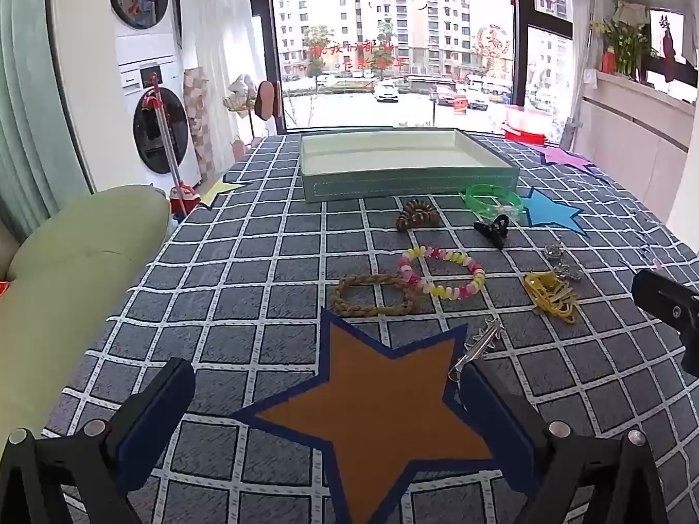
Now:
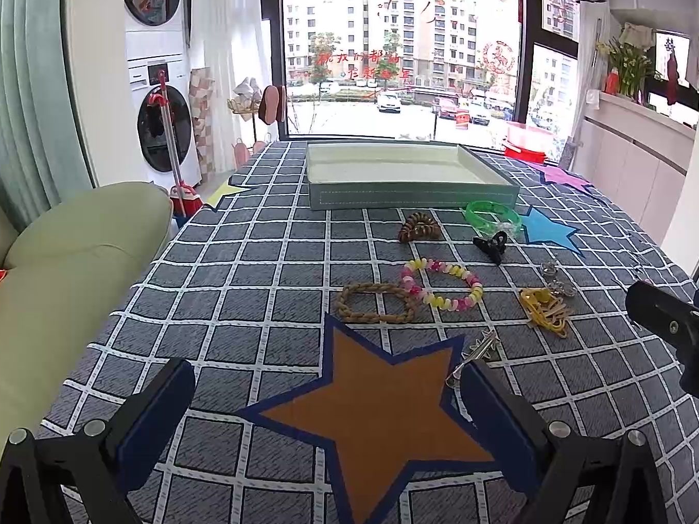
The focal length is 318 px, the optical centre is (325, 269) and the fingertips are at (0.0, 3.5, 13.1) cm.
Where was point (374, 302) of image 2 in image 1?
[372, 294]
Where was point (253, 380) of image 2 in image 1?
[248, 381]
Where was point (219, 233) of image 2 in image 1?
[213, 232]
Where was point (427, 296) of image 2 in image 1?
[427, 286]
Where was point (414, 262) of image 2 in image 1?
[413, 250]
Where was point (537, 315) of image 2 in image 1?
[542, 301]
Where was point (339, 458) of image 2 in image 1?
[337, 460]
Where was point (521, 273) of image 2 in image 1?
[524, 257]
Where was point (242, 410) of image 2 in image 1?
[237, 412]
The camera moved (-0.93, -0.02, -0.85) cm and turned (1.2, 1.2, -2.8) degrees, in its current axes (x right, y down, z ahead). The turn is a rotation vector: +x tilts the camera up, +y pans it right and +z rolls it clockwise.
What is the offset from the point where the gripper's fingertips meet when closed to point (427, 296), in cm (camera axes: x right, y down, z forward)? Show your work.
Same point in image 1: (427, 286)
Lens distortion: small
Corrected for the turn = (427, 286) rotated by (-1.2, -1.2, 2.8) degrees = (419, 297)
Disparity in x = 419 - 427 = -8 px, too small to triangulate
Depth by eye ≈ 23.7 cm
Right of the camera ≈ 7.9 cm
Down from the camera ≈ 2.1 cm
Offset = (right, down, depth) - fingertips = (7.9, 2.1, 23.7) - (0.0, 3.5, 13.1) = (7.9, -1.4, 10.6) cm
Between the fingers? no
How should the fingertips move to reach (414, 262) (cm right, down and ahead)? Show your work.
Same point in image 1: (413, 250)
Lens distortion: small
Corrected for the turn = (413, 250) rotated by (-1.2, -1.2, 2.8) degrees = (406, 261)
Disparity in x = 406 - 414 = -8 px, too small to triangulate
Depth by eye ≈ 27.4 cm
Right of the camera ≈ 7.9 cm
Down from the camera ≈ -0.6 cm
Offset = (right, down, depth) - fingertips = (7.9, -0.6, 27.4) - (0.0, 3.5, 13.1) = (7.9, -4.1, 14.3) cm
Between the fingers? no
